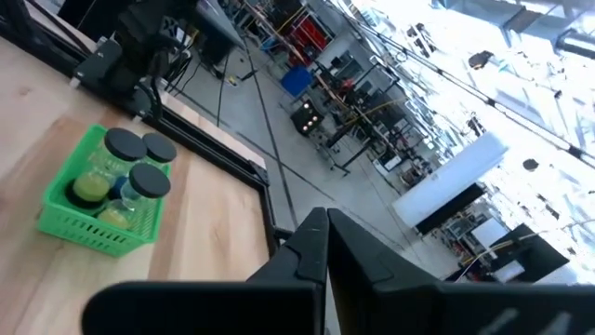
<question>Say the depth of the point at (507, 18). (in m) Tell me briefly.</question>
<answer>Around 3.585 m.</answer>
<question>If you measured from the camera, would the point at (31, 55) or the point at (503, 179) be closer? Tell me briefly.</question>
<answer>The point at (31, 55) is in front.</answer>
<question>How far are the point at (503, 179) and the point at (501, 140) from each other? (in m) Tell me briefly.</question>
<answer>Around 0.545 m.</answer>
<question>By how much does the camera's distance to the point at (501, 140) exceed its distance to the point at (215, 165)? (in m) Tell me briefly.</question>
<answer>It's 3.379 m deeper.</answer>
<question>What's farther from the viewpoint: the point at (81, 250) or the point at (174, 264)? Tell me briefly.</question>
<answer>That's the point at (174, 264).</answer>
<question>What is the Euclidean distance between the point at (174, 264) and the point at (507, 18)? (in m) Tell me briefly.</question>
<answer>Around 4.580 m, point to point.</answer>
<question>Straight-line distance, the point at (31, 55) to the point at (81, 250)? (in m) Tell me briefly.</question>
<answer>Approximately 0.353 m.</answer>
